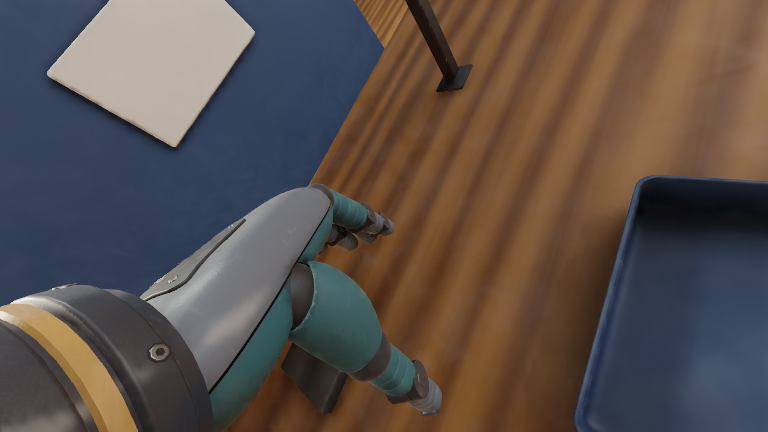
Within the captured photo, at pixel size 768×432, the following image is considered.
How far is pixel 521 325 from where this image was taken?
0.212m

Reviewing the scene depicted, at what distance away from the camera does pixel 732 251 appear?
0.166m

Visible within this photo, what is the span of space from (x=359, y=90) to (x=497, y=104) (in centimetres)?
47.1

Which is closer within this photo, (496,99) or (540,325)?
(540,325)

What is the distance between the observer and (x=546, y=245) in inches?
8.92

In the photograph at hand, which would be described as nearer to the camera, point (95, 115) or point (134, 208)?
point (95, 115)

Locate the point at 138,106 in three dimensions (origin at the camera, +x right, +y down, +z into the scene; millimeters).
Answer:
(-357, -159, 412)

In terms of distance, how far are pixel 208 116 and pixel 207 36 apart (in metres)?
0.123

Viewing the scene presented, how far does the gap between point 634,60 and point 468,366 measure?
30.3cm

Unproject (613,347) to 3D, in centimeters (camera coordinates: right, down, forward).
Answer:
(14.2, 8.2, 17.6)

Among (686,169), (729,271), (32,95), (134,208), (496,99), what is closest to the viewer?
(729,271)

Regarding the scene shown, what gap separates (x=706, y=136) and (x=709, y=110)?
23mm

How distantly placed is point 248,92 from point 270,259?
54.4cm

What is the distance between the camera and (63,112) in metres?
0.370

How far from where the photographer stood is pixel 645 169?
212 mm

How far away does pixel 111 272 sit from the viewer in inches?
17.03

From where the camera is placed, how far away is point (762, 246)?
0.160m

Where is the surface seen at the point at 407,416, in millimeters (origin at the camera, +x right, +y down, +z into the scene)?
(19, 161, 228)

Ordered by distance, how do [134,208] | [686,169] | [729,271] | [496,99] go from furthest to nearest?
[134,208]
[496,99]
[686,169]
[729,271]

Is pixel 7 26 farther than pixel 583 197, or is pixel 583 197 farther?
pixel 7 26

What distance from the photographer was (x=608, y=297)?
0.163 metres

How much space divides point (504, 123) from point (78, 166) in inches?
21.84

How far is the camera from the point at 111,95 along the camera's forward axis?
39.0cm
